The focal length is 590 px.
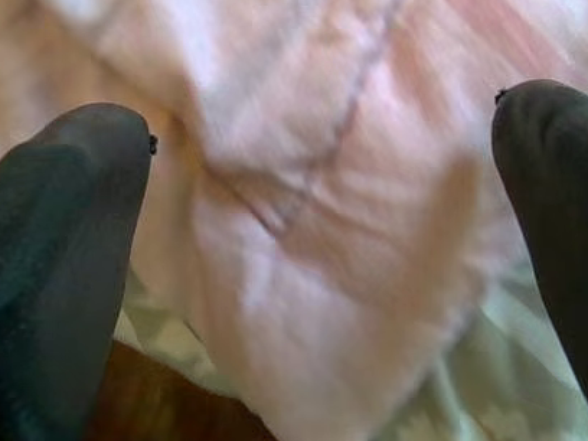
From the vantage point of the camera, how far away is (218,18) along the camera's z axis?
102 mm

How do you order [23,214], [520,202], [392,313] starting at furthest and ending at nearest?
[392,313] → [520,202] → [23,214]

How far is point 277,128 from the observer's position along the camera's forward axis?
0.104 m

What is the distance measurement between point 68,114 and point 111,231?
0.071 ft

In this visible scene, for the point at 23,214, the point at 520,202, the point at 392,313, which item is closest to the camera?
the point at 23,214

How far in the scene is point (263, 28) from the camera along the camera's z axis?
0.102m

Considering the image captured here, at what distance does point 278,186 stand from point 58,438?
0.058 m

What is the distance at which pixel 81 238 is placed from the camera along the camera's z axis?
6.7 centimetres

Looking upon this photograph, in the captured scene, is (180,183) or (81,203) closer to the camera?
(81,203)

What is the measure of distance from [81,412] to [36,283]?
2.3cm

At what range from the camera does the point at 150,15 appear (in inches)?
3.88

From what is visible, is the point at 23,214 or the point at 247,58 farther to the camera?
the point at 247,58

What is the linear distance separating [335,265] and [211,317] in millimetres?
27

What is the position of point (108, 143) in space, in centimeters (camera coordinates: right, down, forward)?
(-2.6, -1.1, 8.0)

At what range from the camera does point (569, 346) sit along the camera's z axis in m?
0.077

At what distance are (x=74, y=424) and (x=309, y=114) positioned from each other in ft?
0.204

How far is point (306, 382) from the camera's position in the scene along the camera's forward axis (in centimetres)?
11.5

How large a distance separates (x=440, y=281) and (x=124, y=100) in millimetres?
70

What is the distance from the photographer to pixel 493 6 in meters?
0.107

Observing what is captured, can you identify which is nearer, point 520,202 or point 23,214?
point 23,214

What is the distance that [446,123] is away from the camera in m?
0.107

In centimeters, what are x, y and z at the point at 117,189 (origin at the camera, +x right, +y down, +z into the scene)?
(-2.4, -0.4, 8.0)

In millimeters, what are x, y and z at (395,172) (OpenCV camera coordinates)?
(19, -9, 107)
